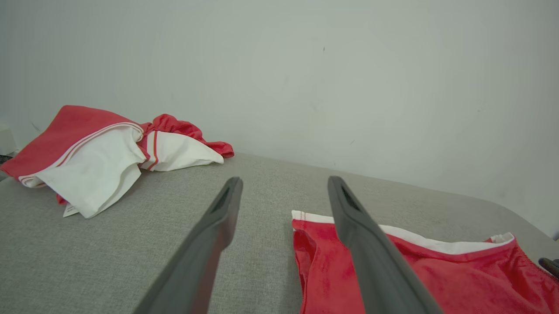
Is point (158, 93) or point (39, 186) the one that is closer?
point (39, 186)

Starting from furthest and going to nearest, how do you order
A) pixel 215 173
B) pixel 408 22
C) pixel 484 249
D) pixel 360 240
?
1. pixel 408 22
2. pixel 215 173
3. pixel 484 249
4. pixel 360 240

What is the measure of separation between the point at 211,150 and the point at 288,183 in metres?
0.142

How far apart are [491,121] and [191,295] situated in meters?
0.980

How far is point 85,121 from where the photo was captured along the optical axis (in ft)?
0.926

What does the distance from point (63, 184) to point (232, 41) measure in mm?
494

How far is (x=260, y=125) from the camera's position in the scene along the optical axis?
0.675 m

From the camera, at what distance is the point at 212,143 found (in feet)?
1.290

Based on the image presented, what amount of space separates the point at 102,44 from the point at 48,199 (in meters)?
0.513

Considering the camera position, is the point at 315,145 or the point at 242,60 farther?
the point at 315,145

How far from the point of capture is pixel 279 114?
2.172 feet

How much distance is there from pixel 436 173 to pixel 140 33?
1.046 m

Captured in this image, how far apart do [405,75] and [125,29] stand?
77.6cm

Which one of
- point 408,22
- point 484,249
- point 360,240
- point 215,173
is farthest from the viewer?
point 408,22

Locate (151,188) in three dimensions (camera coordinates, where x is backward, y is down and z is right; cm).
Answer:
(-27.8, 4.9, -16.2)

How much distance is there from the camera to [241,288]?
0.624ft

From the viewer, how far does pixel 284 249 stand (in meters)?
0.233

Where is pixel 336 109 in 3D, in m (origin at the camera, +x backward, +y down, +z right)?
(-0.662, -0.125, 0.181)

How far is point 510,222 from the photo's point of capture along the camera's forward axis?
0.442m

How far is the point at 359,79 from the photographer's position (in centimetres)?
62.6

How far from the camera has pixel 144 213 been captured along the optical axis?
0.239 meters

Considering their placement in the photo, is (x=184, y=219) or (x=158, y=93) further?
(x=158, y=93)

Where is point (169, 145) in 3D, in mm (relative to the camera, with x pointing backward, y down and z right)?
(-327, -7, -163)
